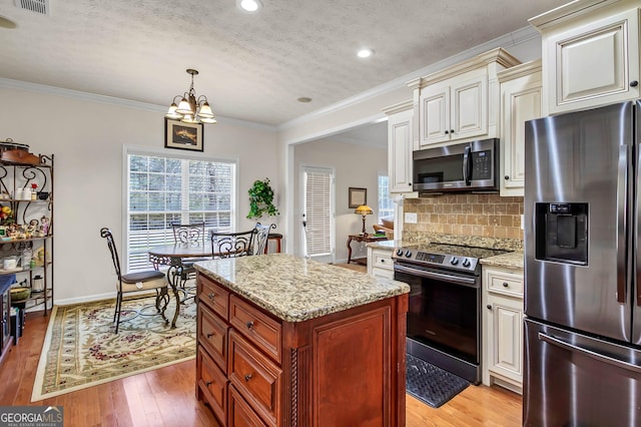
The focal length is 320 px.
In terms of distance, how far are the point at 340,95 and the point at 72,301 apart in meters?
4.37

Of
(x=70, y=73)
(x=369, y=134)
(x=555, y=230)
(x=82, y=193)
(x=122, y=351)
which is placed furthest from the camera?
(x=369, y=134)

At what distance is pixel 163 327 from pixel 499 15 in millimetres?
4156

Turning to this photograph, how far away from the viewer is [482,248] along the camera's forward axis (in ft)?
9.51

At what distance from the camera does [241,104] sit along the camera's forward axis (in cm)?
466

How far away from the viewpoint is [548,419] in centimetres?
180

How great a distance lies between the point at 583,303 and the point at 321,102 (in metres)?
3.80

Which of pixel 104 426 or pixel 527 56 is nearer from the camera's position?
pixel 104 426

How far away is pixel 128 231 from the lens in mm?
4598

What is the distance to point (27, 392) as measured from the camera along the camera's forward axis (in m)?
2.21

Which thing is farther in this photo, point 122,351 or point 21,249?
point 21,249

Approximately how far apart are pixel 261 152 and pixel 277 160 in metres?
0.34

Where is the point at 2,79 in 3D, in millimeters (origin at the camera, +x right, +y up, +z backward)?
(-3651, 1535, -3723)

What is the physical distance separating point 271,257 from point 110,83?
3.23 metres

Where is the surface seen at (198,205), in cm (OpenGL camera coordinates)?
(-197, 12, -524)

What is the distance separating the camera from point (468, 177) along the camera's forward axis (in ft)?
8.52

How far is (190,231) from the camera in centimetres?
496

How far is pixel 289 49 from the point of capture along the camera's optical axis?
3020 mm

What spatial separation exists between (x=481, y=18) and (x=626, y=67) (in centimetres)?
118

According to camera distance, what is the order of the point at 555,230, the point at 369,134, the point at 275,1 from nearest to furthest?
the point at 555,230
the point at 275,1
the point at 369,134

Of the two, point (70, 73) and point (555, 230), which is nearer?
point (555, 230)

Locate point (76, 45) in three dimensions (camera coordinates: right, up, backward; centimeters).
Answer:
(-221, 152, -294)

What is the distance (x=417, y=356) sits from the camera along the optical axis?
2.75m
